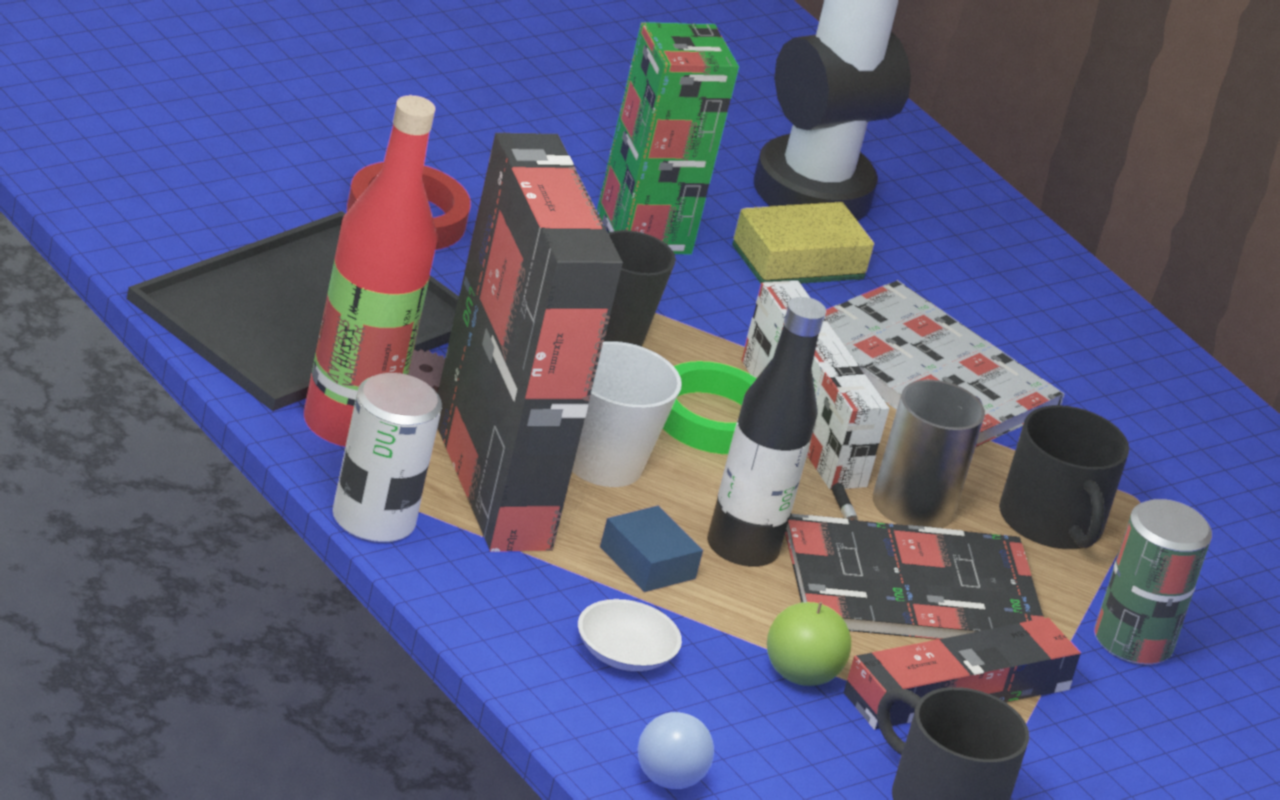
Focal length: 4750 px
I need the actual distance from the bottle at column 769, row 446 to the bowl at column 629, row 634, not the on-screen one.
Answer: 0.19 meters
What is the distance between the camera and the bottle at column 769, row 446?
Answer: 3.73 meters
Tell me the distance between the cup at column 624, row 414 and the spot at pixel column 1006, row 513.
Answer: 0.35 meters
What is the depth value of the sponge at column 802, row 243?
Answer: 4.14 meters
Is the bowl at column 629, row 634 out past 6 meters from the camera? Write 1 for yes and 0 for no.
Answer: 0
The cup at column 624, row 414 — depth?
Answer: 3.79 meters
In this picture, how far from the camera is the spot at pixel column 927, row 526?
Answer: 3.88 meters
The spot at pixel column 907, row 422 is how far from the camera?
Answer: 3.84 meters
